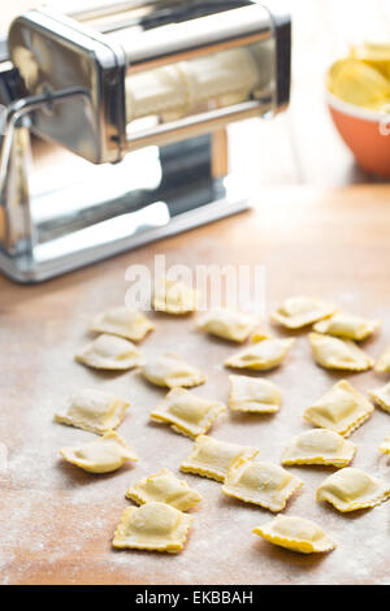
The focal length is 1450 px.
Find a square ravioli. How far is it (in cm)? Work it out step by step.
Pixel: (295, 534)
Opposite edges: (255, 528), (334, 544)
Size in the image = √((334 − 255)² + (544 − 528)²) = 81 px
True size ≈ 4.0 cm
Depth = focal length × true size / size in the image = 1450 × 4.0 / 81 = 71.6 cm
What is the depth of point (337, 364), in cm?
82.8
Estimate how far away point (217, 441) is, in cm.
77.8
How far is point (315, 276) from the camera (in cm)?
91.3
